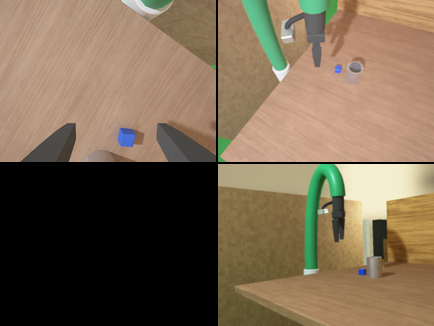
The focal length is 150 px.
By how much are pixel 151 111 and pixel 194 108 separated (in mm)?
109

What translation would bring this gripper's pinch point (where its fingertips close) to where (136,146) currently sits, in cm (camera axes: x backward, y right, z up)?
(-20.4, 5.9, -10.5)

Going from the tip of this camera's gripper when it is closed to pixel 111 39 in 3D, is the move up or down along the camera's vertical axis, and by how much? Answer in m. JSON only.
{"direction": "up", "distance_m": 0.135}

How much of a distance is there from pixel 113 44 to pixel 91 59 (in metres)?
0.056

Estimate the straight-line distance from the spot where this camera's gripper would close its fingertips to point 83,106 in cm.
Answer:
18.3

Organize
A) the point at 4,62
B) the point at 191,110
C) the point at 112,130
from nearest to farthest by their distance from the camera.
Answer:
the point at 4,62
the point at 112,130
the point at 191,110

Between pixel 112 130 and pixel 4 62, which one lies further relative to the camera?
pixel 112 130

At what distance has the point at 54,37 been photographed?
288 millimetres

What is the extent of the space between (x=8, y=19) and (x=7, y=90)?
5.28 inches

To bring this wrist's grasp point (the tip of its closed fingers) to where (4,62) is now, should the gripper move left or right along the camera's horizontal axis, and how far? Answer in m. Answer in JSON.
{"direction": "left", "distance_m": 0.206}

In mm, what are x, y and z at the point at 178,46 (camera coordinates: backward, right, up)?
(-329, 157, 77)

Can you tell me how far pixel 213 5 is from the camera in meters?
0.539

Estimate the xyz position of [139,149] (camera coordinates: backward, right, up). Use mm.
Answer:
(-350, 74, -162)

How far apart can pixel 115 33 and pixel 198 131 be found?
0.313 m

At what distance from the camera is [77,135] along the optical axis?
0.323 m

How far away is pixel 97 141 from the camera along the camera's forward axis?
332 millimetres

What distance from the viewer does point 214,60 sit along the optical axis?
3.028ft

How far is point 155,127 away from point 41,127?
256 mm

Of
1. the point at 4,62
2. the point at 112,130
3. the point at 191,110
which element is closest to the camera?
the point at 4,62

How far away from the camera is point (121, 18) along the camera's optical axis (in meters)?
0.302

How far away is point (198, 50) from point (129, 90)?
81.1 centimetres

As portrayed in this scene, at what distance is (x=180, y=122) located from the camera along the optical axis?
0.356 m

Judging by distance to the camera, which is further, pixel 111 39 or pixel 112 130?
pixel 112 130

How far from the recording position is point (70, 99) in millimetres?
310

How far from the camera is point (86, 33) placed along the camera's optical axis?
0.971ft

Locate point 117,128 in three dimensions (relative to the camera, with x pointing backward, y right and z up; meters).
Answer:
(-0.334, 0.021, -0.108)
